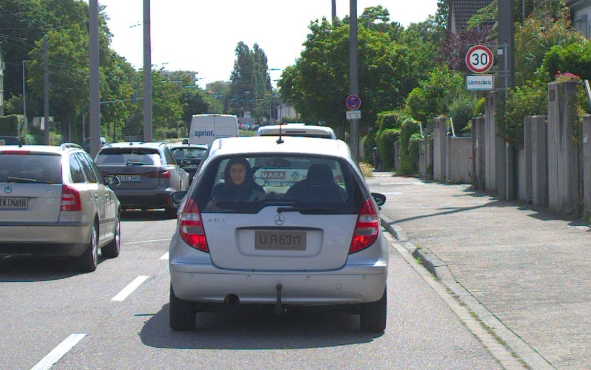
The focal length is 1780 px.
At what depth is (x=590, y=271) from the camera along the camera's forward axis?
1966 cm

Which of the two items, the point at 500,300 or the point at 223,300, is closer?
the point at 223,300

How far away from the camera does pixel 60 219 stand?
63.5ft

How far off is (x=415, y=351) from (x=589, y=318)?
8.66ft

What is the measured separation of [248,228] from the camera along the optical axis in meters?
13.5

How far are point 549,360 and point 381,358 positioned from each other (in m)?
1.19

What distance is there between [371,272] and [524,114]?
82.8 ft

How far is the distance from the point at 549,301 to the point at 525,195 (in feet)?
71.8

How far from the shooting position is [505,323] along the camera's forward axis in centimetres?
1527

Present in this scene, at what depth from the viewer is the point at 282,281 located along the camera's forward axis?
13425 millimetres

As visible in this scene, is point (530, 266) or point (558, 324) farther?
point (530, 266)

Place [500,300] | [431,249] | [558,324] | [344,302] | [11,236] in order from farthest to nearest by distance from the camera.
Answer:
1. [431,249]
2. [11,236]
3. [500,300]
4. [558,324]
5. [344,302]

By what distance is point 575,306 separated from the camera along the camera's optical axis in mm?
16221

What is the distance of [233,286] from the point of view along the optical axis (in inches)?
528

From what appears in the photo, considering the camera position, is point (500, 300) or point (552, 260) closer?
point (500, 300)

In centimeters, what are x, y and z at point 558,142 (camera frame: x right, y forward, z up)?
(531, 3578, 84)

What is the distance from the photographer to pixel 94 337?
13.9 meters

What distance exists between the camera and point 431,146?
6896 centimetres

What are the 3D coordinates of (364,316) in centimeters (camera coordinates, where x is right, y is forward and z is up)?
(54, 1386, -102)

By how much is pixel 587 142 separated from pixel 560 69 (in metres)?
8.32

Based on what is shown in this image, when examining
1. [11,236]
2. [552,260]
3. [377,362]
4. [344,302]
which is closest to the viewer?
[377,362]

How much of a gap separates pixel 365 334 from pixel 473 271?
6.39 metres

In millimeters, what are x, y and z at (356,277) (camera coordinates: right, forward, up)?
(462, 13445, -698)
